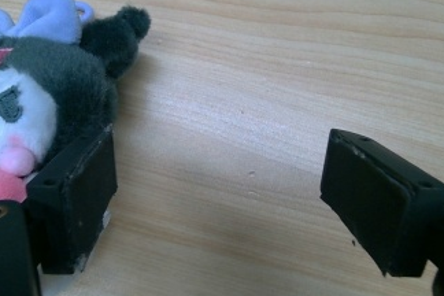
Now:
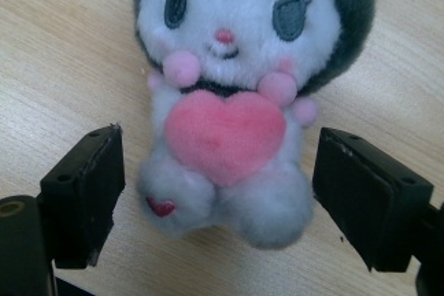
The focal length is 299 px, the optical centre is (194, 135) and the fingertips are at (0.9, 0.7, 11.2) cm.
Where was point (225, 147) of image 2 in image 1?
out of view
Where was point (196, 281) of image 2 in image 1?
out of view
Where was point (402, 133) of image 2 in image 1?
[212, 181]
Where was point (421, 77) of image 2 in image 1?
[216, 132]
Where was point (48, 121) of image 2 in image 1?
out of view
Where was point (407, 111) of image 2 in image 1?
[213, 162]
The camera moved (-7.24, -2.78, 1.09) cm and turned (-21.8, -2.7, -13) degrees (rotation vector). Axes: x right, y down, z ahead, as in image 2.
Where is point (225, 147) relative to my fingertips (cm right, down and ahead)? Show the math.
In image 1: out of view, so can't triangulate
Estimated depth ~ 7.4 cm
Right of the camera = (x - centre x) * depth / focal length = (225 - 194) * 7.4 / 299 = 0.8 cm
Down from the camera = (y - centre y) * depth / focal length = (147 - 135) * 7.4 / 299 = 0.3 cm
Offset = (right, down, depth) - fingertips = (0.8, 0.3, 7.4) - (0.9, 0.7, 11.2) = (-0.1, -0.4, -3.8) cm
Is that point where the fingertips would close? maybe
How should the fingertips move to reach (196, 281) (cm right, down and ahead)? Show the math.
In image 1: out of view, so can't triangulate
Estimated depth ~ 13.3 cm
Right of the camera = (x - centre x) * depth / focal length = (196 - 194) * 13.3 / 299 = 0.1 cm
Down from the camera = (y - centre y) * depth / focal length = (281 - 135) * 13.3 / 299 = 6.5 cm
Offset = (right, down, depth) - fingertips = (0.1, 6.5, 13.3) - (0.9, 0.7, 11.2) = (-0.8, 5.8, 2.1) cm
Is that point where the fingertips would close? no
